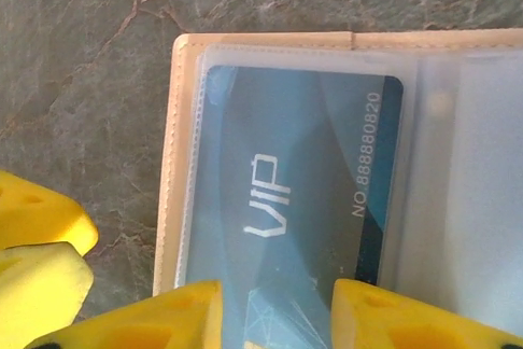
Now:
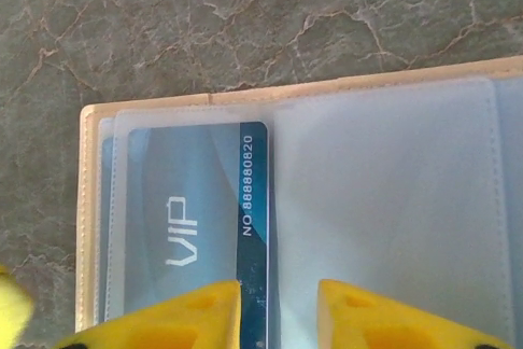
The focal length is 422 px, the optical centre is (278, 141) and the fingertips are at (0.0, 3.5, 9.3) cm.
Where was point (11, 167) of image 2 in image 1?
[100, 132]
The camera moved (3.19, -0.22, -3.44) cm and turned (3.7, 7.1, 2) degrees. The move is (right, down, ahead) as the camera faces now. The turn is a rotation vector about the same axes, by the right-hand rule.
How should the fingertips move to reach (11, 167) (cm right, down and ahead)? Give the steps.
In image 1: (100, 132)
Lens distortion: small, but the point shifts too little to triangulate reliably
Depth ≈ 19.7 cm
Right of the camera = (x - centre x) · depth / focal length = (11 - 278) · 19.7 / 422 = -12.5 cm
Down from the camera = (y - centre y) · depth / focal length = (167 - 141) · 19.7 / 422 = 1.2 cm
From the fingertips = (right, down, depth) - fingertips = (-12.5, 1.2, 19.7) - (0.0, 3.5, 9.3) = (-12.5, -2.3, 10.4) cm
Would the fingertips close on that exact spot? no
